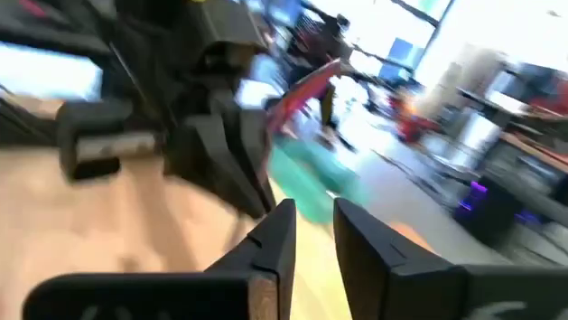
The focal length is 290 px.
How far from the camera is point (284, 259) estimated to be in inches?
2.55

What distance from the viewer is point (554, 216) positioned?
2.265 meters

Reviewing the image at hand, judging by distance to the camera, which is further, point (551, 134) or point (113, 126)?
point (551, 134)

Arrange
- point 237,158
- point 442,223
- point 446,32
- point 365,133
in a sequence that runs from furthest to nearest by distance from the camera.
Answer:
point 446,32
point 365,133
point 442,223
point 237,158

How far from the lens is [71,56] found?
27.95 inches

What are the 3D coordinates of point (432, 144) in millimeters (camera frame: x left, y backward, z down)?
(-2106, -4101, -223)

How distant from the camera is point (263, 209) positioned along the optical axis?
187 mm

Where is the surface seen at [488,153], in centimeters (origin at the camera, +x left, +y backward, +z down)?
(-207.5, -291.6, -6.8)

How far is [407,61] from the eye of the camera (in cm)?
474.7

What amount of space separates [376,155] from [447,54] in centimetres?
231.0

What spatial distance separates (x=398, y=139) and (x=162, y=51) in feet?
14.523

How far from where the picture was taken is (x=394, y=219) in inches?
92.91

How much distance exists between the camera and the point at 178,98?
0.645 ft

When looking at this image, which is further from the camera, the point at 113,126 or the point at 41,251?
the point at 41,251

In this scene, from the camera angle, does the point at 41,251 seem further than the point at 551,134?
No

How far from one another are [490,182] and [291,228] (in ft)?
9.890

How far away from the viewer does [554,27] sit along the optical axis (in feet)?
10.667

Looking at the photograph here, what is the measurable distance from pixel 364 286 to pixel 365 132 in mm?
4106

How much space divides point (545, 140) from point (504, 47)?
178.0 centimetres

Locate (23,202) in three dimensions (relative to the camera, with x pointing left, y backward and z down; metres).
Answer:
(0.311, -0.351, 0.051)

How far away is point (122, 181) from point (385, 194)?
8.262 ft

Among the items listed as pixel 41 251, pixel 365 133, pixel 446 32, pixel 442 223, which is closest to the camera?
pixel 41 251

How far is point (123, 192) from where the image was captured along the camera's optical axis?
1.380 feet
